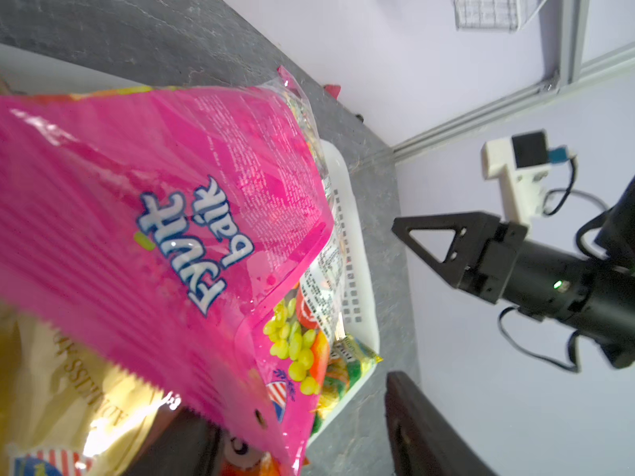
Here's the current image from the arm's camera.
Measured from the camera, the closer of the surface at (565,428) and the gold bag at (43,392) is the gold bag at (43,392).
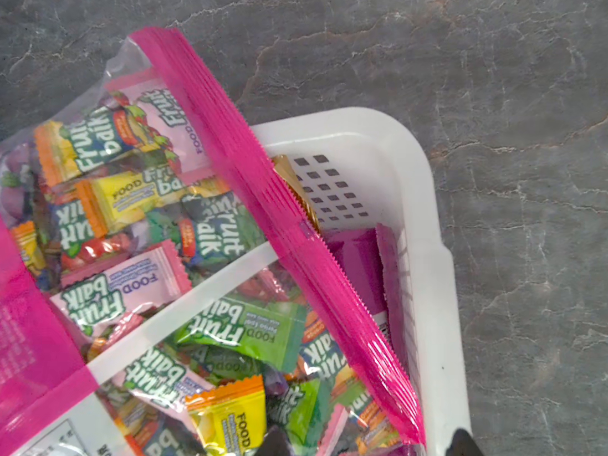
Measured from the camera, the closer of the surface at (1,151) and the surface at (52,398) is the surface at (52,398).
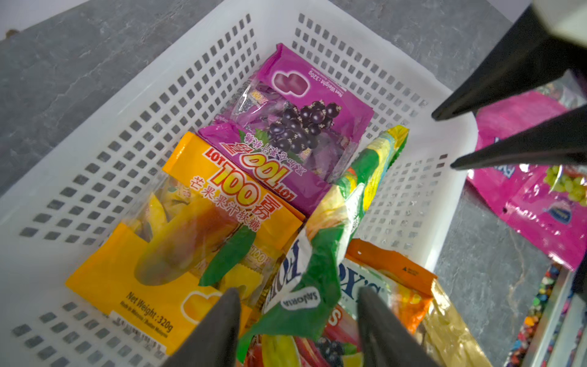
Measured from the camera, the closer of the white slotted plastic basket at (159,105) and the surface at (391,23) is the white slotted plastic basket at (159,105).
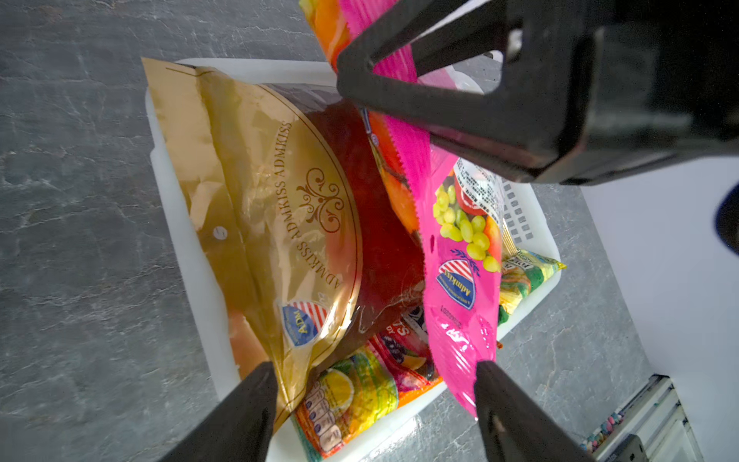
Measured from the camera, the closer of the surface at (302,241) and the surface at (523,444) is the surface at (523,444).
